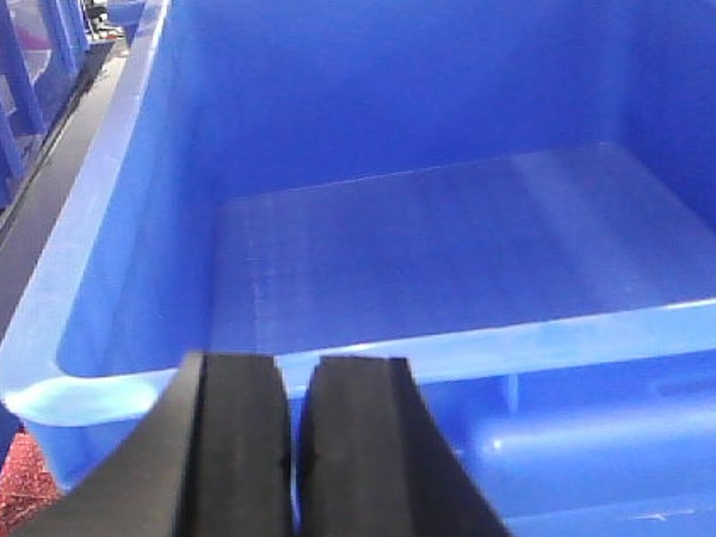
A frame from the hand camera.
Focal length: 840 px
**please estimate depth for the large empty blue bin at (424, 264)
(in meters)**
0.521 m.

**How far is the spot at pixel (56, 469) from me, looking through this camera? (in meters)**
0.206 m.

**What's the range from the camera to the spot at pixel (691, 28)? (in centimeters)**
49.1 cm.

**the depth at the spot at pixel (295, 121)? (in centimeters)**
59.6 cm.

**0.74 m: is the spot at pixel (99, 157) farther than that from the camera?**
Nope.

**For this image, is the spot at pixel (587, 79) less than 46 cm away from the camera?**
Nope.

